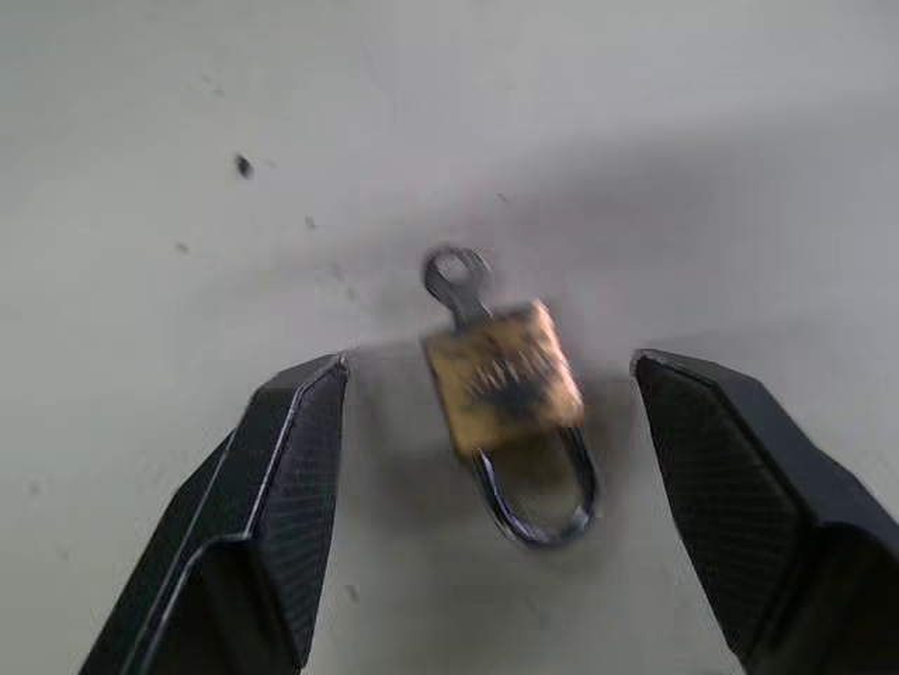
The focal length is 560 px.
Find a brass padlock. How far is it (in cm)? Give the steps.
Position in the image: (507, 387)
Endpoints: (464, 249), (556, 545)
Span in pixels = √((556 − 464)² + (545 − 249)²) = 310 px
Actual span ≈ 5.6 cm
Depth = focal length × actual span ÷ span in pixels = 560 × 5.6 ÷ 310 = 10.1 cm
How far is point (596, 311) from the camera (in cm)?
10.3
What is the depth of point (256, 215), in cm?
11.3
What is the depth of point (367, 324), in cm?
10.6
